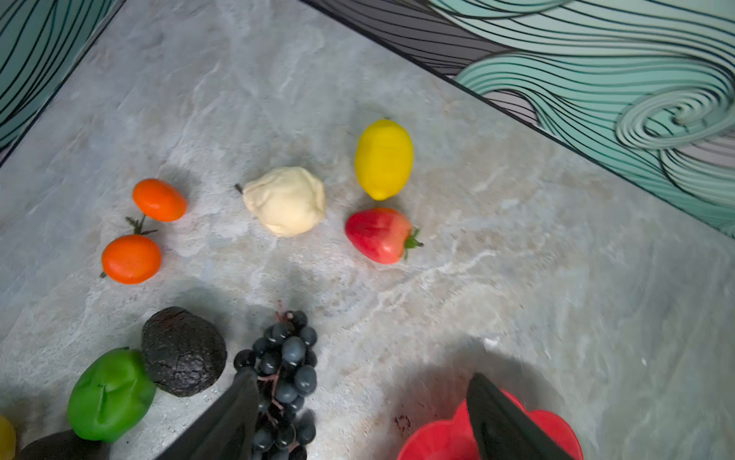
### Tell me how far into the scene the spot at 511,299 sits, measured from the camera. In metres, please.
Close to 0.339 metres.

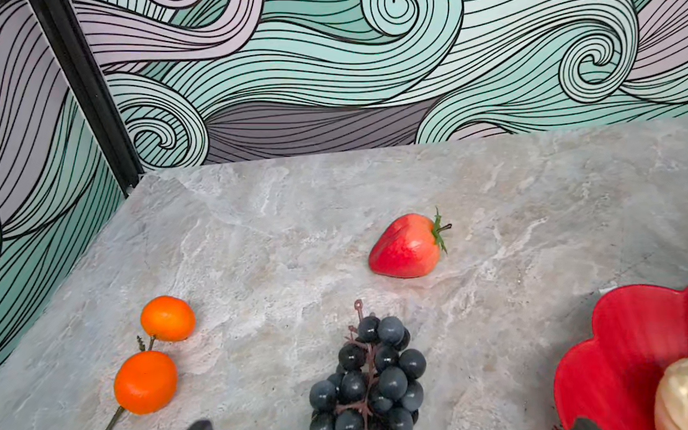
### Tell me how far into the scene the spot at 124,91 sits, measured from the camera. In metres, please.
Close to 0.628 metres.

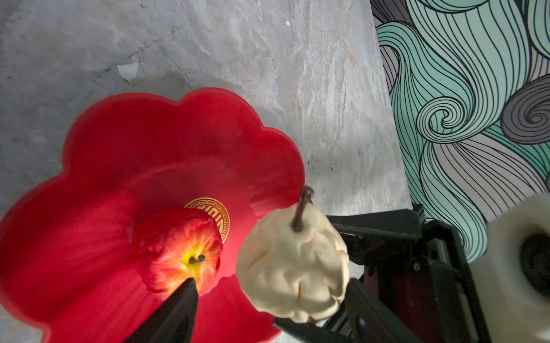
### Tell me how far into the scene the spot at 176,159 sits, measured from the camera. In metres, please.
Close to 0.192 metres.

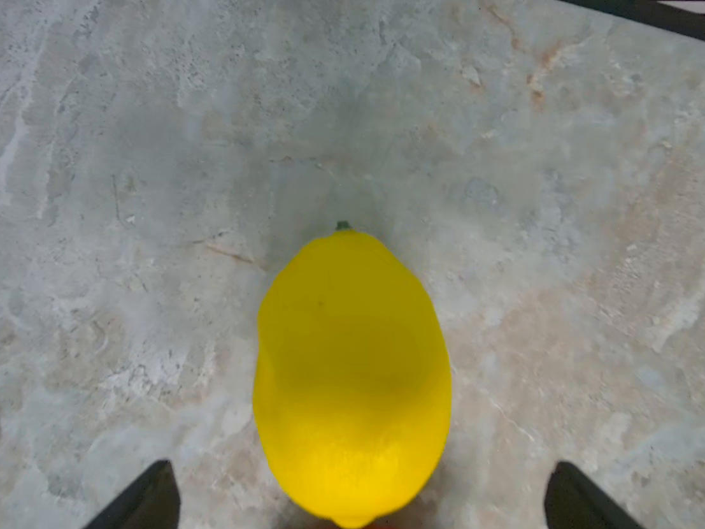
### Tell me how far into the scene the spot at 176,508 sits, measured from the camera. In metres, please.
Close to 0.096 metres.

